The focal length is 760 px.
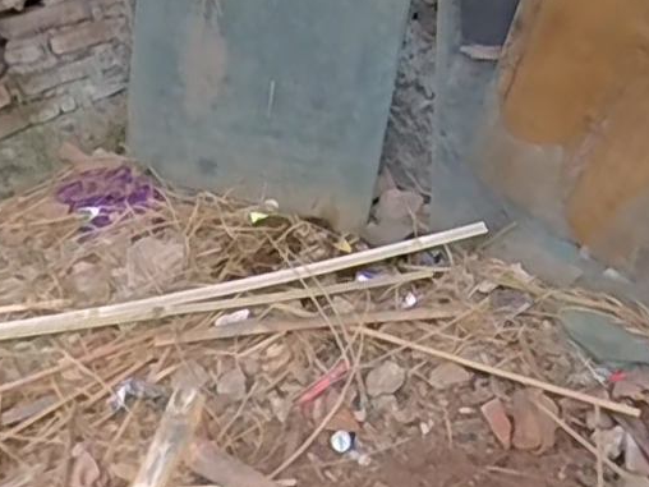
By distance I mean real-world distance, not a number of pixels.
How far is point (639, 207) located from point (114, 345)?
2.820 ft

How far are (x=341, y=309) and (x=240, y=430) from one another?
0.25 meters

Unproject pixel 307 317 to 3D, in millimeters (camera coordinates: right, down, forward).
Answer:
(-27, 118, 1238)

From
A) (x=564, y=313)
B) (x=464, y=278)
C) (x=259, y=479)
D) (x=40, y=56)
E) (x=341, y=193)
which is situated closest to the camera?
(x=259, y=479)

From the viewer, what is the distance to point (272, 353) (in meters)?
1.21

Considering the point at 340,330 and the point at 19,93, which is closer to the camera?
the point at 340,330

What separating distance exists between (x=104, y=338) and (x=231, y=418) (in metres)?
0.29

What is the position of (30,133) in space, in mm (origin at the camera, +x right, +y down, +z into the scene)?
(-630, -238, 1659)

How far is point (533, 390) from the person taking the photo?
1082mm

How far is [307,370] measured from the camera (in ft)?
3.89

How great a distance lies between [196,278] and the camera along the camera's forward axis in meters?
1.37

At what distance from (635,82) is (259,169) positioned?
2.450ft

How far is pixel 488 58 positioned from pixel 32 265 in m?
0.91

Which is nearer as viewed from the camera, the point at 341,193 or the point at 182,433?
the point at 182,433

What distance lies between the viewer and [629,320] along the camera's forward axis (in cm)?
114.1

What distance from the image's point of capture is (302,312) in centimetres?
124.9

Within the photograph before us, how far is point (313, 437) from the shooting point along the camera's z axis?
110.4 cm

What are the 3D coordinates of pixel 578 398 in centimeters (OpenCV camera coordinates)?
(35.4, 21.5, 105.7)

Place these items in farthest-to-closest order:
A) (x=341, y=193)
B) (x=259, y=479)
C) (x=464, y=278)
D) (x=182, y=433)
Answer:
(x=341, y=193), (x=464, y=278), (x=259, y=479), (x=182, y=433)

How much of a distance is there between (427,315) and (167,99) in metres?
0.76

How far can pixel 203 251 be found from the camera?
56.67 inches

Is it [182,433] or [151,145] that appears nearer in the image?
[182,433]

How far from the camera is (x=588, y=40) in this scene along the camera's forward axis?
1076mm
